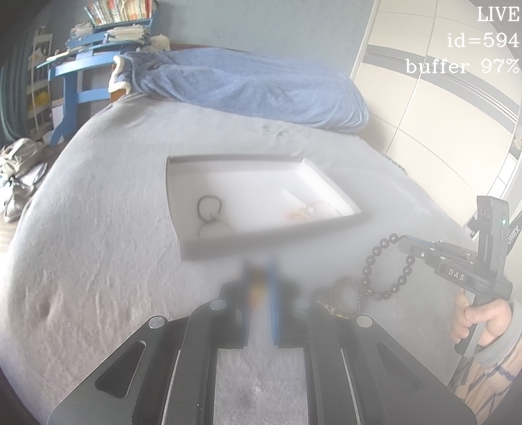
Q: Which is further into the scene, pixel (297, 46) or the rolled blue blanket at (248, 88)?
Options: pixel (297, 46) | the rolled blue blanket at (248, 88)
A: pixel (297, 46)
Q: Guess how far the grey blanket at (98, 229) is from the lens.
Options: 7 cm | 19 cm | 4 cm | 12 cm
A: 19 cm
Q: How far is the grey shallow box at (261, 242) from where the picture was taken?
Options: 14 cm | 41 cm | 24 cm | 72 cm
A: 24 cm
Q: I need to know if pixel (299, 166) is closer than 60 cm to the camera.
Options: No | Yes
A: Yes
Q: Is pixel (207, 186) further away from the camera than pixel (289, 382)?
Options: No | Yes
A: Yes
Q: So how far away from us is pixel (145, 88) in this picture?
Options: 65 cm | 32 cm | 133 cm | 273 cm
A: 65 cm
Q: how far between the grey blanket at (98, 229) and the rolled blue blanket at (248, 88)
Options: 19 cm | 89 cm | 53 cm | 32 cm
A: 89 cm
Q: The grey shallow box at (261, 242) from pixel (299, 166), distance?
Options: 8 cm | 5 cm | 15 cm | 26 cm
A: 26 cm
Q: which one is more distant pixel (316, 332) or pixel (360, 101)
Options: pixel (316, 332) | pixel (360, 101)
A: pixel (360, 101)
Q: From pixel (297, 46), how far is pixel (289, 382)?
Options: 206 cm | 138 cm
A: 206 cm
